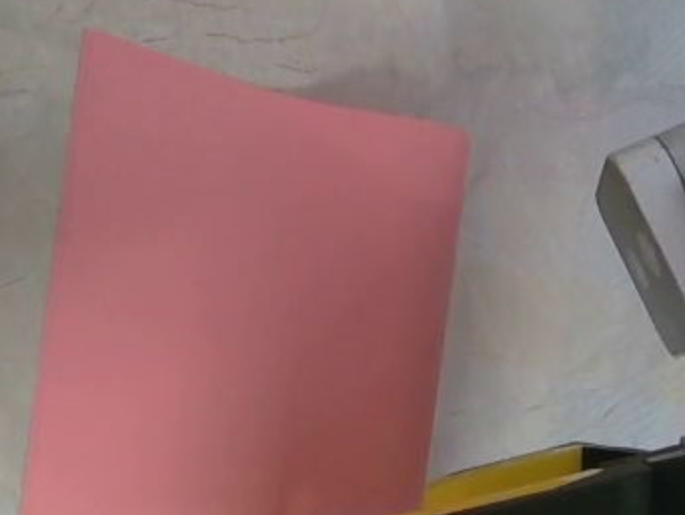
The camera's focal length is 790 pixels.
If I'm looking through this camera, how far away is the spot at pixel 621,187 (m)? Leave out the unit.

0.164

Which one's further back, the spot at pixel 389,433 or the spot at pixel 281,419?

spot at pixel 389,433

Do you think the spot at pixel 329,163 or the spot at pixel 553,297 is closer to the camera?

spot at pixel 329,163

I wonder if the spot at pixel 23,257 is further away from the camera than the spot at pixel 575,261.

Nope

